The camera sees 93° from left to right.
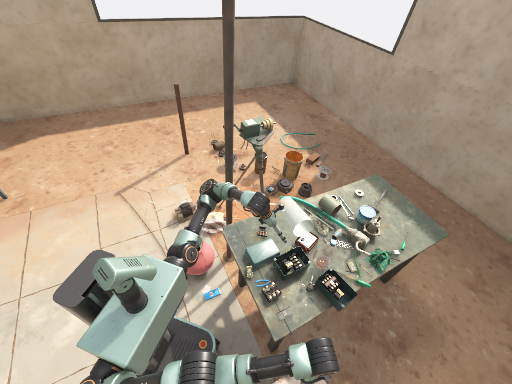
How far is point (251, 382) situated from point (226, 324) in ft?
4.610

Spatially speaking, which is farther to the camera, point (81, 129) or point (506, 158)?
point (81, 129)

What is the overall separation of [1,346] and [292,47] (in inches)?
214.74

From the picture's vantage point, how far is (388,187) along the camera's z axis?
1.949 metres

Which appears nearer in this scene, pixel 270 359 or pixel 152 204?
pixel 270 359

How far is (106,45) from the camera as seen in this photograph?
3.361 meters

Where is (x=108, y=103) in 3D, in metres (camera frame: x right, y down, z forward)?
(-2.350, -1.410, 3.855)

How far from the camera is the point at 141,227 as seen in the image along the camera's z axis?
7.858ft

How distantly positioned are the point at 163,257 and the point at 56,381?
99.6 cm

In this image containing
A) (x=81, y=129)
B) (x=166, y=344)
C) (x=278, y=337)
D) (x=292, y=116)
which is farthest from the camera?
(x=292, y=116)

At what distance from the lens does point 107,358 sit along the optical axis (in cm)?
67.7

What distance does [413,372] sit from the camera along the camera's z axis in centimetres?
173.5

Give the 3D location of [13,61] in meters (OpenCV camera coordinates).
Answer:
(-3.055, -1.644, 3.048)

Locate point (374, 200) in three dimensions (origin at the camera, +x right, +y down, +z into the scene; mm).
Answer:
(898, 64, 1834)

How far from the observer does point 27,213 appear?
2.404 metres

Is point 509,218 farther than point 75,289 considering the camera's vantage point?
Yes

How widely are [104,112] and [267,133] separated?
3383 millimetres

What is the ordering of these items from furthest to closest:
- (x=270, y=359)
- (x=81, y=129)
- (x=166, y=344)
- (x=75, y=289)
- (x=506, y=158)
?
(x=81, y=129) → (x=506, y=158) → (x=166, y=344) → (x=75, y=289) → (x=270, y=359)

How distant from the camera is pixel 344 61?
152.07 inches

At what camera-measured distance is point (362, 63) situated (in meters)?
3.591

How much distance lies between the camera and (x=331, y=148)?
11.800 feet

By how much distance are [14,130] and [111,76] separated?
1477mm

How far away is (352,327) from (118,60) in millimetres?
4393
